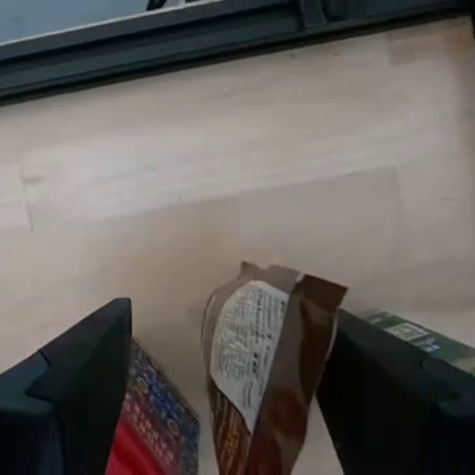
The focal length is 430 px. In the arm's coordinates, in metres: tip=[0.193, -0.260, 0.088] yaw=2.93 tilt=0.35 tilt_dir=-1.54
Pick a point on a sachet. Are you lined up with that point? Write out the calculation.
Sachet: pixel (267, 356)
Spot straight below the gripper: (215, 275)
Gap right in the image ≈ 0.012 m
Gap up in the image ≈ -0.010 m
Image right, in the arm's axes = (cos(yaw), sin(yaw)) = (cos(2.93), sin(2.93)) = (-0.978, 0.210)
Image up, in the arm's axes = (-sin(yaw), cos(yaw)) = (-0.210, -0.978)
Move = gap right * image right + gap up * image up = 0.012 * (-0.978, 0.210) + (-0.010) * (-0.210, -0.978) = (-0.010, 0.012) m
Goal = tip + move = (0.193, -0.260) + (-0.010, 0.012) = (0.183, -0.248) m
Distance to move = sqrt((-0.010)^2 + 0.012^2) = 0.016 m
Lined up (within 0.02 m)? 0.016 < 0.02, so yes
